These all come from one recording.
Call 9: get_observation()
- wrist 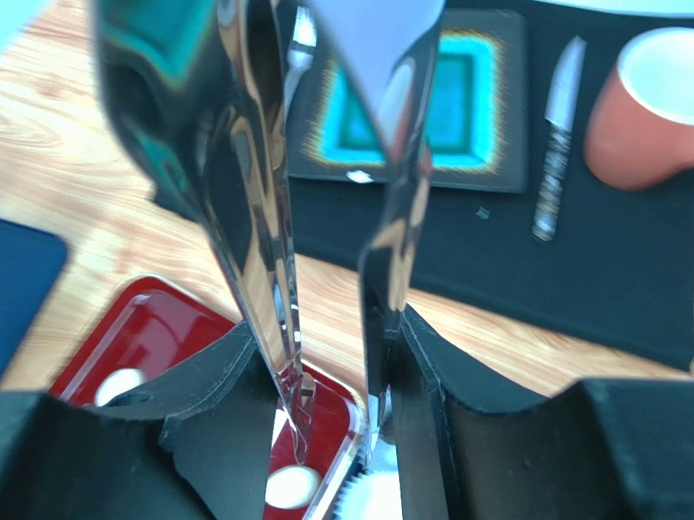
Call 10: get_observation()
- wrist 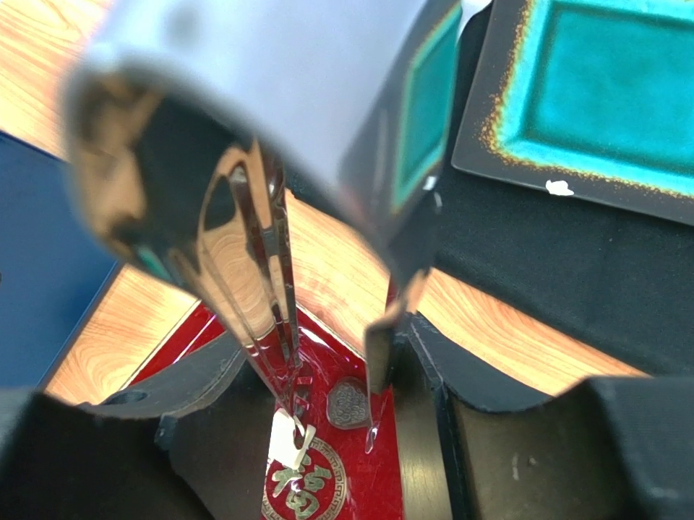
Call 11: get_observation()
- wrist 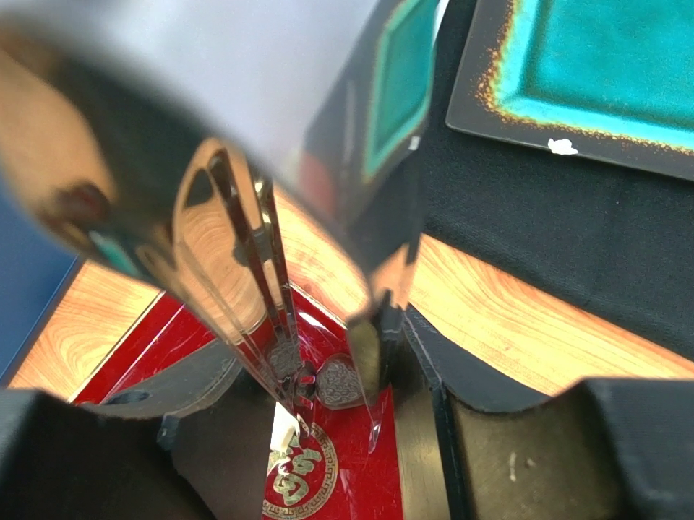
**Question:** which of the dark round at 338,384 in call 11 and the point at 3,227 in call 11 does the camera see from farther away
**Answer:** The point at 3,227 in call 11

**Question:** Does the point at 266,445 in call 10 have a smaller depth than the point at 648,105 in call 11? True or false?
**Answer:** True

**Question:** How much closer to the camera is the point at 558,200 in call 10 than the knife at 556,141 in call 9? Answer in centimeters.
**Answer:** 11.4 centimetres

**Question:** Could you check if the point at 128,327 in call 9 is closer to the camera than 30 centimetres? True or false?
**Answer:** False

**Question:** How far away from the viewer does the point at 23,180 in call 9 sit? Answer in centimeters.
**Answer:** 47.7 centimetres

